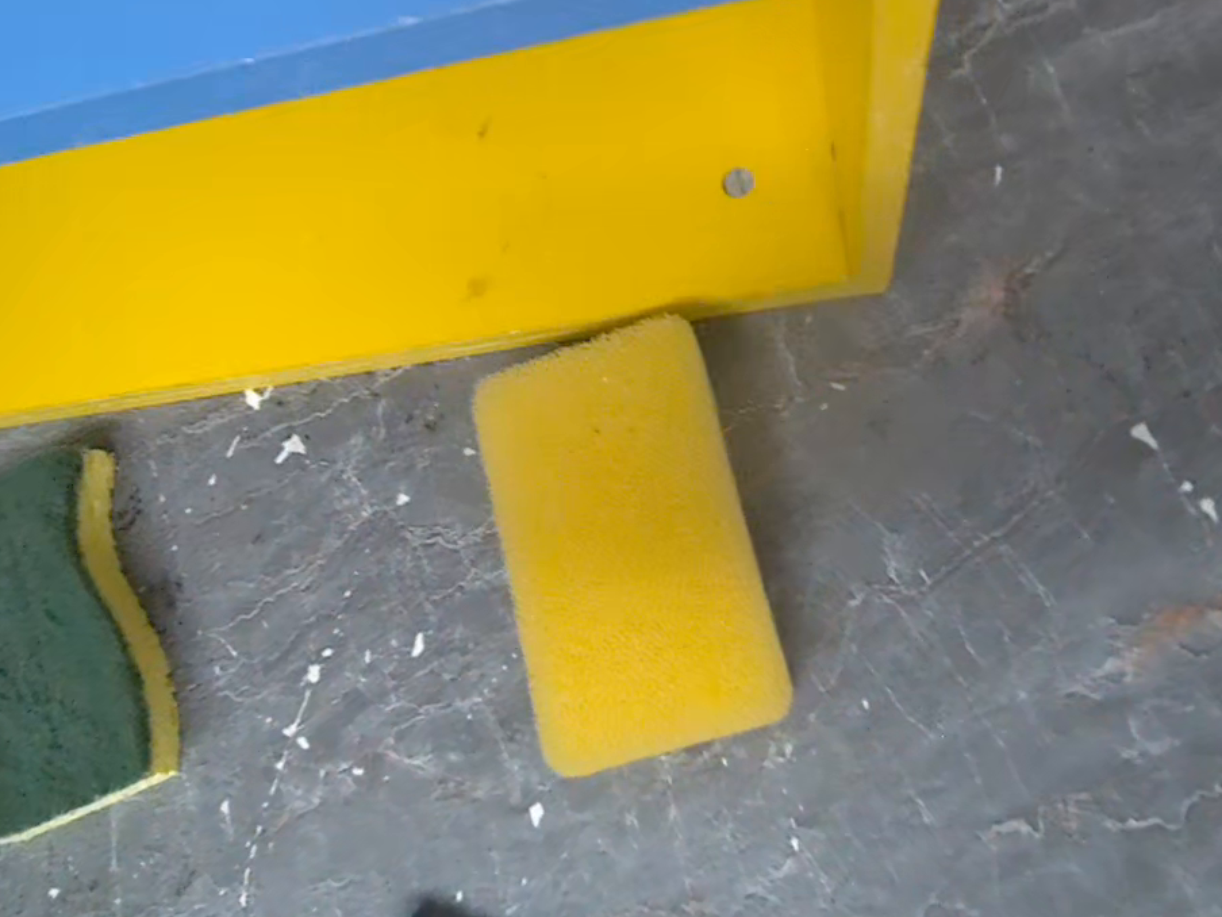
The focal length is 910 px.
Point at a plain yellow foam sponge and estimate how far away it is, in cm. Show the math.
Pixel: (656, 663)
Endpoints: (567, 349), (676, 748)
Size in the image = sqrt((676 - 567)^2 + (748 - 349)^2) = 414 px
Actual size: about 11.0 cm
Depth = focal length * actual size / size in the image = 910 * 11.0 / 414 = 24.2 cm
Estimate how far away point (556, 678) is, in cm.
25.1
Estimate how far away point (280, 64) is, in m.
0.17
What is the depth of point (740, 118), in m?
0.29
